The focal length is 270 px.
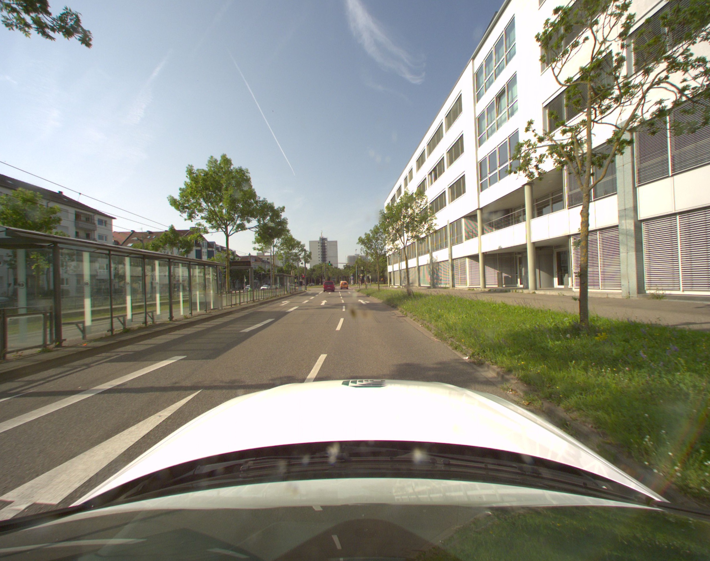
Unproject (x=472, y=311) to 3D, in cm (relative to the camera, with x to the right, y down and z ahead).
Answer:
(394, 112, 933)

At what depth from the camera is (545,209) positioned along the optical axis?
23.3 meters

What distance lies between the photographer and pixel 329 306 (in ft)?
56.7

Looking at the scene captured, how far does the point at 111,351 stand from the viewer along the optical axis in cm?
616

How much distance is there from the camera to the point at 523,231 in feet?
53.6

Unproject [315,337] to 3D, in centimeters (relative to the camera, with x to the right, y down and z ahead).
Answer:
(-129, 165, 766)

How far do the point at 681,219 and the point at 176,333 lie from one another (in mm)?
17038

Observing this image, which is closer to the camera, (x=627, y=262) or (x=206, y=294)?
(x=627, y=262)

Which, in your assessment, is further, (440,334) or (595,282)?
(595,282)

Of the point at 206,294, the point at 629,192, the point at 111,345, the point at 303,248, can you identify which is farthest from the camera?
the point at 303,248

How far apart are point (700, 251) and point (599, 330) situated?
7.47 metres

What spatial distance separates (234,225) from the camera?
1463cm

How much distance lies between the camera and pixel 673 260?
9.26 meters

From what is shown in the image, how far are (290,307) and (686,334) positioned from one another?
51.4 feet

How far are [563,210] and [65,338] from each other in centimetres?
1911

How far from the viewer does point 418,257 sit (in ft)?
122

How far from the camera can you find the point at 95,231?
4652cm

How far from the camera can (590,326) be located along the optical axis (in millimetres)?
5154

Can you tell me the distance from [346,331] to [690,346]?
698 centimetres

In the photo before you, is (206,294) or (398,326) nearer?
(398,326)

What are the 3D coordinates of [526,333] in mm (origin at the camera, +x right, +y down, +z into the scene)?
(3479, 1118, 5554)

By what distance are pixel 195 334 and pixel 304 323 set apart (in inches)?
139

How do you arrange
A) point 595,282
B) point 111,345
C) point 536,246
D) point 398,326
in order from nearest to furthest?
point 111,345 → point 398,326 → point 595,282 → point 536,246
